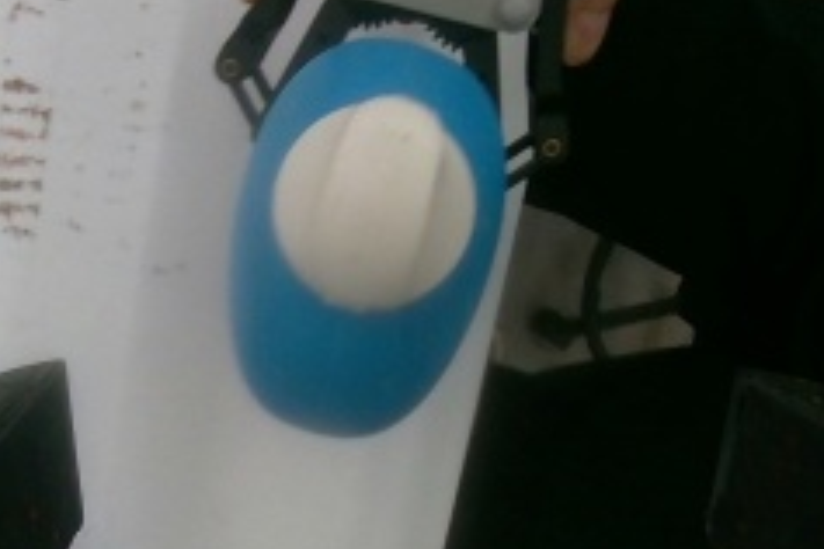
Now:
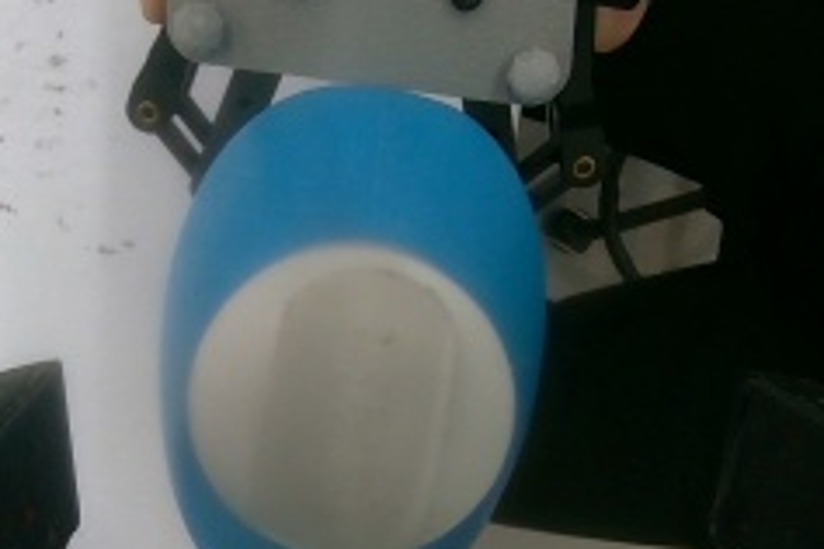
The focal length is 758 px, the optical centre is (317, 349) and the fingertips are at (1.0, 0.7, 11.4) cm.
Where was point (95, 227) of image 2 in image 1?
[151, 249]
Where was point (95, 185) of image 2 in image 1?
[155, 213]
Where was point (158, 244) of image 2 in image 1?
[206, 266]
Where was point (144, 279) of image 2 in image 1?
[191, 298]
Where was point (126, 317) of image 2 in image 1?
[169, 332]
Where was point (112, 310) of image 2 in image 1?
[158, 325]
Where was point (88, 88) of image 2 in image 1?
[161, 130]
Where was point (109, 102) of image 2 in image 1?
[178, 143]
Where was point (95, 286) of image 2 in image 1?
[145, 302]
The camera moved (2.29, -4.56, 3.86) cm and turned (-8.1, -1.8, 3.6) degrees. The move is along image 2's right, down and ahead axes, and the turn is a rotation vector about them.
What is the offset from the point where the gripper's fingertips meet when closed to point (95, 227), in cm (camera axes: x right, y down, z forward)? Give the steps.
Match in image 1: (151, 249)
Lens distortion: small
With the camera's turn undone = (151, 249) rotated by (8.1, 1.8, -3.6) degrees = (162, 149)
Parallax in y = 149 − 227 = -78 px
Pixels from centre = 149 − 349 = -200 px
Depth = (focal length × move down − pixels from centre × move ahead) ÷ parallax = (758 × (-4.56) − (-200) × 3.86) ÷ (-78) = (-3456.48 − (-772)) ÷ (-78) = -2684.48 ÷ (-78) = 34.4 cm
Right of the camera = (x − centre x) × depth ÷ focal length = (95 − 317) × 34.4 ÷ 758 = -10.1 cm
Down from the camera = (y − centre y) × depth ÷ focal length = (227 − 349) × 34.4 ÷ 758 = -5.5 cm
Offset = (right, down, depth) − fingertips = (-10.1, -5.5, 34.4) − (1.0, 0.7, 11.4) = (-11.1, -6.2, 23.0) cm
Between the fingers? no
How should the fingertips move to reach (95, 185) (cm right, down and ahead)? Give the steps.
Match in image 1: (155, 213)
Lens distortion: small
With the camera's turn undone = (155, 213) rotated by (8.1, 1.8, -3.6) degrees = (163, 110)
Parallax in y = 110 − 185 = -75 px
Pixels from centre = 110 − 349 = -239 px
Depth = (focal length × move down − pixels from centre × move ahead) ÷ parallax = (758 × (-4.56) − (-239) × 3.86) ÷ (-75) = (-3456.48 − (-922.54)) ÷ (-75) = -2533.94 ÷ (-75) = 33.8 cm
Right of the camera = (x − centre x) × depth ÷ focal length = (95 − 317) × 33.8 ÷ 758 = -9.9 cm
Down from the camera = (y − centre y) × depth ÷ focal length = (185 − 349) × 33.8 ÷ 758 = -7.3 cm
Offset = (right, down, depth) − fingertips = (-9.9, -7.3, 33.8) − (1.0, 0.7, 11.4) = (-10.9, -8.0, 22.4) cm
Between the fingers? no
